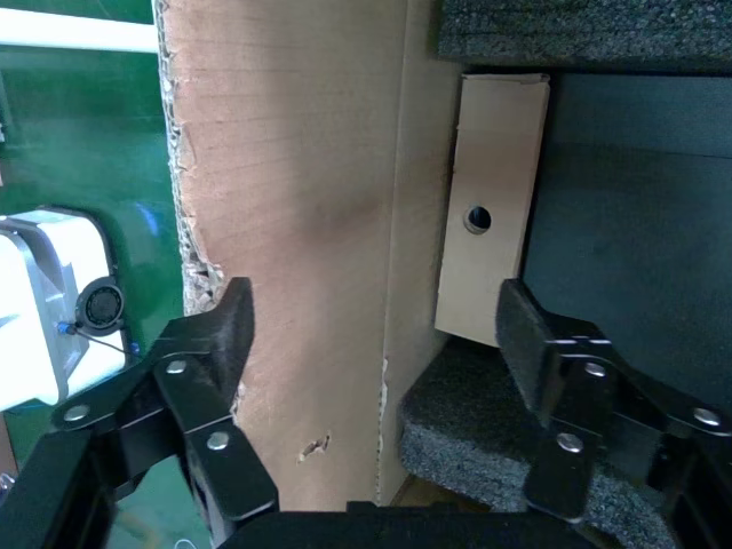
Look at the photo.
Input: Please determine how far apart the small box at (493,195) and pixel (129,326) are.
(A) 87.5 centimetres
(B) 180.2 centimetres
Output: (B)
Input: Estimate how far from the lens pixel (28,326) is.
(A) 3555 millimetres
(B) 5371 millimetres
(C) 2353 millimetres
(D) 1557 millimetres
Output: (D)
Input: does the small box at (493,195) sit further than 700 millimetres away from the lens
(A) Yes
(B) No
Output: (B)
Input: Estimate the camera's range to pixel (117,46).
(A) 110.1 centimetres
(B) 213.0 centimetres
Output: (A)
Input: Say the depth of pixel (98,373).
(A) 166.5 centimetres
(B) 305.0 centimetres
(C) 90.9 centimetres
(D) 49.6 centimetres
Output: (A)
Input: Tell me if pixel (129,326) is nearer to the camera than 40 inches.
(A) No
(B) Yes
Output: (A)
